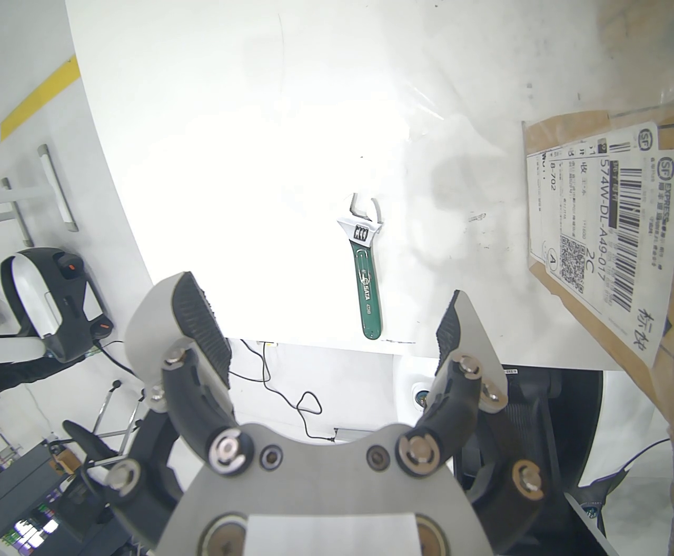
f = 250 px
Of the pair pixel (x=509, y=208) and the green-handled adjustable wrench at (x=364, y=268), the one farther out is the green-handled adjustable wrench at (x=364, y=268).
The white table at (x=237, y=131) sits 24 centimetres from the camera.
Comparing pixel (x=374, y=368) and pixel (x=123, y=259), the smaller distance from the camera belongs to pixel (x=374, y=368).
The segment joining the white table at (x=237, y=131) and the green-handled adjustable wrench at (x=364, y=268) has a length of 18 centimetres.
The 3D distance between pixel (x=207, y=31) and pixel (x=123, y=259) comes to 151 centimetres.
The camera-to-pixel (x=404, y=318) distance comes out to 26 centimetres.
